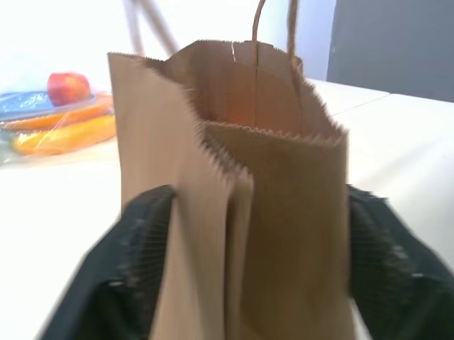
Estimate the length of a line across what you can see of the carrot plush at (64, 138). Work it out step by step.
Real size: about 3.8 cm
Edge pixels: (62, 127), (68, 152)
Size in the image = sqrt((68 - 62)^2 + (152 - 127)^2) = 26 px
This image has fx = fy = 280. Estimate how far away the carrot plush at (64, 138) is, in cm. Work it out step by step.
Depth = focal length * real size / size in the image = 280 * 3.8 / 26 = 40.9 cm
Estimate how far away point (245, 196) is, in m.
0.063
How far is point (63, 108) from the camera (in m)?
0.417
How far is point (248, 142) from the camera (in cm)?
7.1
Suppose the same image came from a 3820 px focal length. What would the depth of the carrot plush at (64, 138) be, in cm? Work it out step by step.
Depth = focal length * real size / size in the image = 3820 * 3.8 / 26 = 558.3 cm
